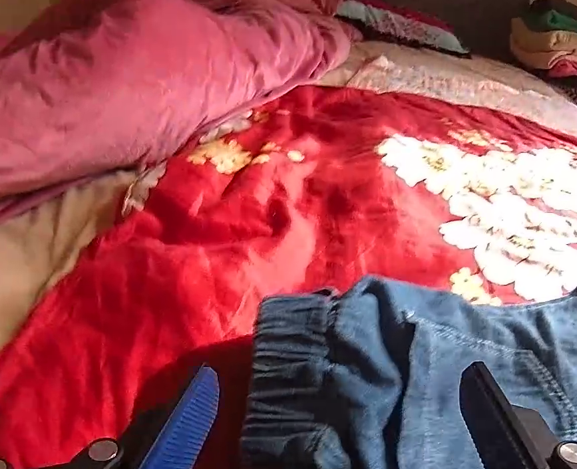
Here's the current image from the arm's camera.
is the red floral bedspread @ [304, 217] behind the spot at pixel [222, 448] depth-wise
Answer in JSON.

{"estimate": true}

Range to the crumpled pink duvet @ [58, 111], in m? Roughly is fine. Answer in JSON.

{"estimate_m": 0.32}

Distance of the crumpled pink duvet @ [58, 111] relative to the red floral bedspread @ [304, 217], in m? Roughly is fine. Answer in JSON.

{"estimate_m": 0.24}

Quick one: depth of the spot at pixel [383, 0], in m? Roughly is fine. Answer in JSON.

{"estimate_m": 1.74}

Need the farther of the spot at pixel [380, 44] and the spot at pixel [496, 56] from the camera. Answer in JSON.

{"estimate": "spot at pixel [496, 56]"}

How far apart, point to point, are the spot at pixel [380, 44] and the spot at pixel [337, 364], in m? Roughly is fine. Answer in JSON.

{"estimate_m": 1.56}

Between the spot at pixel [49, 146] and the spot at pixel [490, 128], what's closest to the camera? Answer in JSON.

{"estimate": "spot at pixel [49, 146]"}

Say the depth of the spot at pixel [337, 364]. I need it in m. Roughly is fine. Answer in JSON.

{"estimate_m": 0.17}

